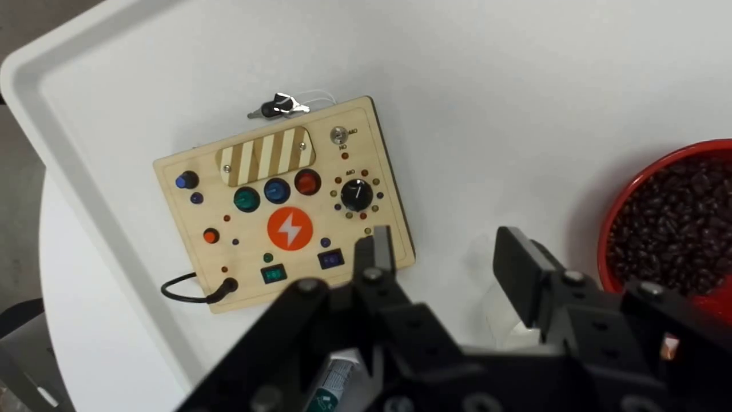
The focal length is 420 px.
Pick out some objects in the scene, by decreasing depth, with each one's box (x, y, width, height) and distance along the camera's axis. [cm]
1. wooden busy board: [154, 97, 261, 216], 36.2 cm
2. white tray: [0, 0, 732, 386], 35.7 cm
3. dark coffee bean: [691, 172, 19, 23], 32.8 cm

